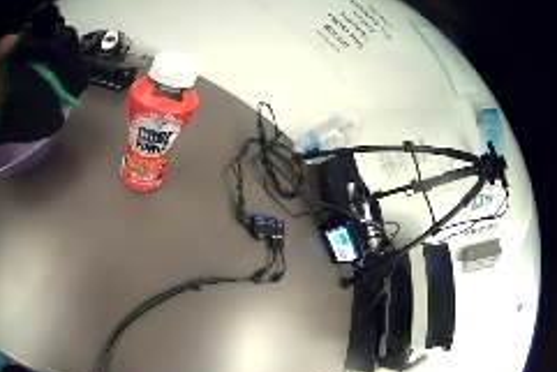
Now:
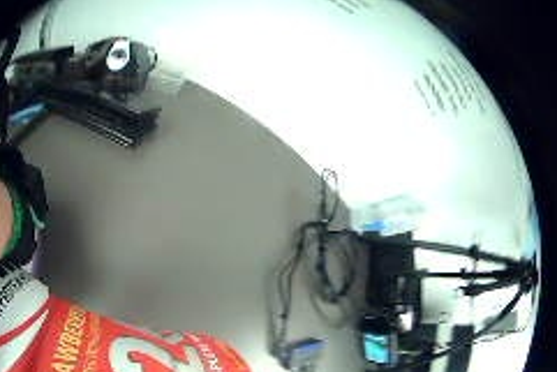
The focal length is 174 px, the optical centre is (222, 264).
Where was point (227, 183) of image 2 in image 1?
hidden
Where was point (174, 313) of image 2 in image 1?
hidden
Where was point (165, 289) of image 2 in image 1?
hidden
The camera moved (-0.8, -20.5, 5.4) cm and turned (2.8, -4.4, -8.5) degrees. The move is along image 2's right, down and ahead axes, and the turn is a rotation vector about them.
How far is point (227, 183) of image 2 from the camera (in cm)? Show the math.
Same point in image 1: hidden, so can't triangulate
Depth ≈ 26.0 cm
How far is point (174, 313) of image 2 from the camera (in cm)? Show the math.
Same point in image 1: hidden, so can't triangulate
Depth ≈ 20.5 cm
